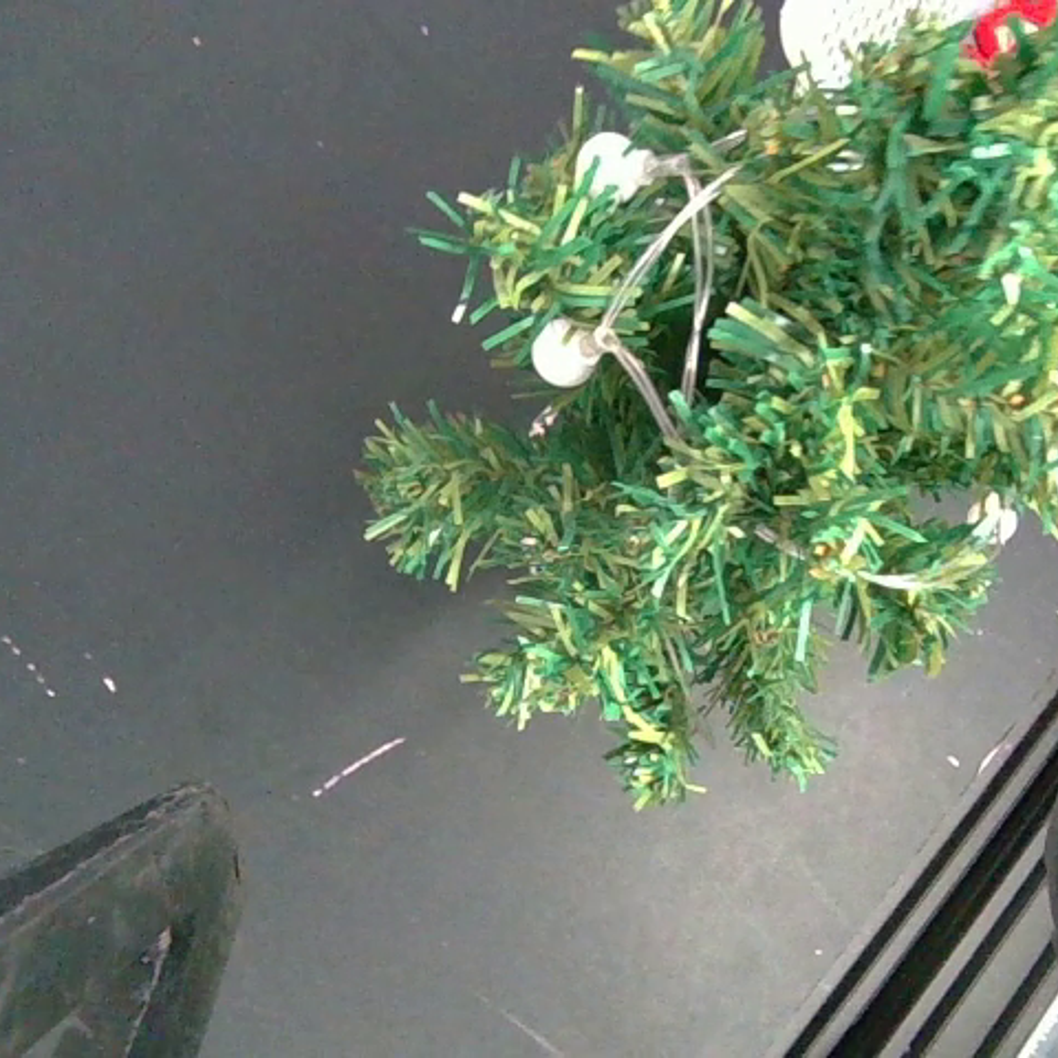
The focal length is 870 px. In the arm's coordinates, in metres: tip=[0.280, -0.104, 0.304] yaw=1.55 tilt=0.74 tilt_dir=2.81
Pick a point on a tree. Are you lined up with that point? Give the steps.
Tree: at (818, 375)
Spot straight below the gripper: (468, 772)
Offset right in the picture ≈ 0.052 m
Offset up in the picture ≈ 0.086 m
Picture right, in the arm's axes = (cos(yaw), sin(yaw)) = (cos(1.55), sin(1.55)) = (0.021, 1.000)
Picture up, in the arm's axes = (-sin(yaw), cos(yaw)) = (-1.000, 0.021)
Move = offset right × picture right + offset up × picture up = 0.052 × (0.021, 1.000) + 0.086 × (-1.000, 0.021) = (-0.085, 0.054) m
Goal = tip + move = (0.280, -0.104) + (-0.085, 0.054) = (0.195, -0.050) m
Distance to move = √((-0.085)² + 0.054²) = 0.101 m
Lined up (within 0.02 m)? 0.101 ≥ 0.02, so no
